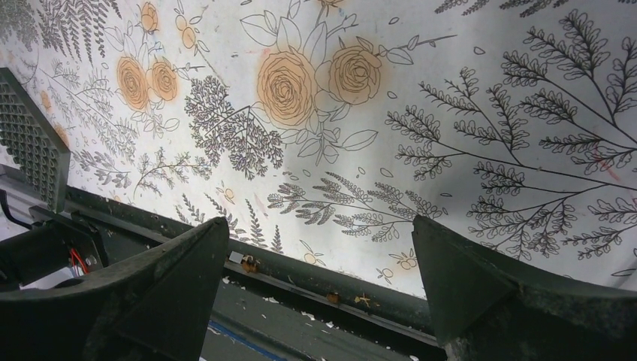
Between the surface at 464,230 and the surface at 145,56, the object deeper in the scene is the surface at 145,56.
Between the surface at 261,241 and the surface at 26,275, the object deeper in the scene is the surface at 26,275.
Between the surface at 305,232 and the surface at 496,201, the object deeper in the scene is the surface at 305,232.
Measured from the camera, the surface at 377,153 is 157 millimetres away.
